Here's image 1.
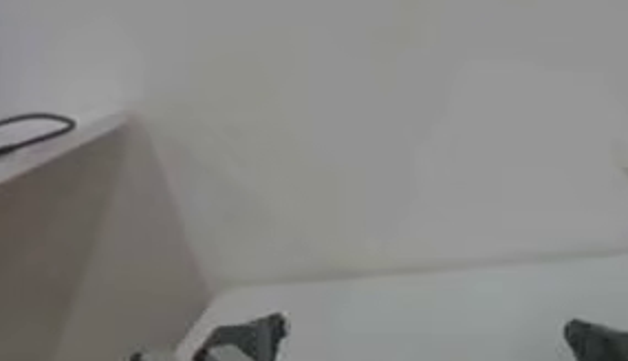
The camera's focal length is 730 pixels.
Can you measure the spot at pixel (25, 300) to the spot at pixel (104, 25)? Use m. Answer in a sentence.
Taking depth into account, the spot at pixel (25, 300) and the spot at pixel (104, 25) are 0.33 metres apart.
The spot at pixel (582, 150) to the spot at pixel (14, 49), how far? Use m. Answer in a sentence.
Between the spot at pixel (582, 150) and the spot at pixel (14, 49), the distance is 0.59 metres.
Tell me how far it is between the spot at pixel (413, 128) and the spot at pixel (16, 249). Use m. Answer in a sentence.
A straight line from the spot at pixel (413, 128) to the spot at pixel (16, 249) would be 0.47 metres long.
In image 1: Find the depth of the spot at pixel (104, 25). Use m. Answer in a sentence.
The camera is separated from the spot at pixel (104, 25) by 0.76 metres.
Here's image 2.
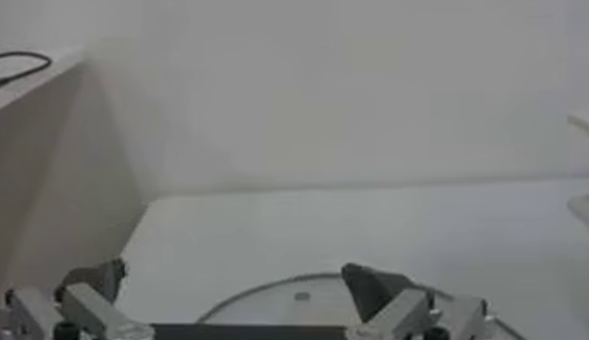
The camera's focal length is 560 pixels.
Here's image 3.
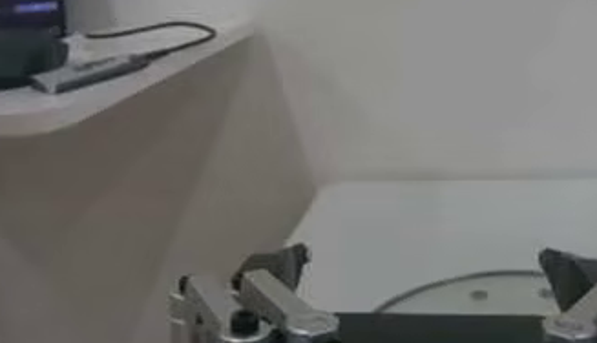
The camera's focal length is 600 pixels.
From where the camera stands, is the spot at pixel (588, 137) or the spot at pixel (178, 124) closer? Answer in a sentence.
Between the spot at pixel (588, 137) and the spot at pixel (178, 124), the one closer to the camera is the spot at pixel (588, 137).
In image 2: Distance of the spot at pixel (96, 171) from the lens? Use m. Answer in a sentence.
The estimated depth of the spot at pixel (96, 171) from the camera is 0.74 metres.
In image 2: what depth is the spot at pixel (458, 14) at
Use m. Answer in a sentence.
The distance from the camera to the spot at pixel (458, 14) is 0.65 metres.
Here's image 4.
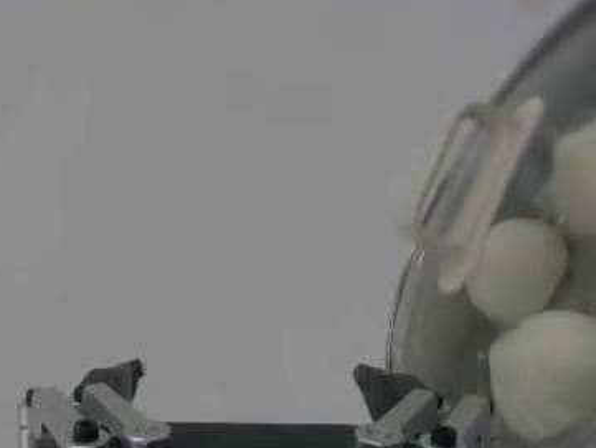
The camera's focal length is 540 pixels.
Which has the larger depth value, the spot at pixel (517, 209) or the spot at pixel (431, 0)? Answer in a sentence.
Comparing how far the spot at pixel (517, 209) and the spot at pixel (431, 0) are from the camera, the farther is the spot at pixel (431, 0).
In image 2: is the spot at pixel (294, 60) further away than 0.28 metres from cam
yes
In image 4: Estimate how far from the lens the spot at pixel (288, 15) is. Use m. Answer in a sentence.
The estimated depth of the spot at pixel (288, 15) from the camera is 0.66 metres.
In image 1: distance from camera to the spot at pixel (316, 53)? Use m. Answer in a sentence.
The depth of the spot at pixel (316, 53) is 0.72 metres.
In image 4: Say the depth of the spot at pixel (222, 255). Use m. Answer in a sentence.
The depth of the spot at pixel (222, 255) is 0.66 metres.
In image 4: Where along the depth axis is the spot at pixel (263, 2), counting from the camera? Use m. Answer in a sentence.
The scene depth at the spot at pixel (263, 2) is 0.65 metres.
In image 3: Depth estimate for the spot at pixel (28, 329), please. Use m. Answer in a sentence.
The range from the camera to the spot at pixel (28, 329) is 1.03 metres.
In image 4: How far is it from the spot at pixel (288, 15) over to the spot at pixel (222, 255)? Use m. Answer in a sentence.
The spot at pixel (222, 255) lies at a distance from the spot at pixel (288, 15) of about 0.30 metres.
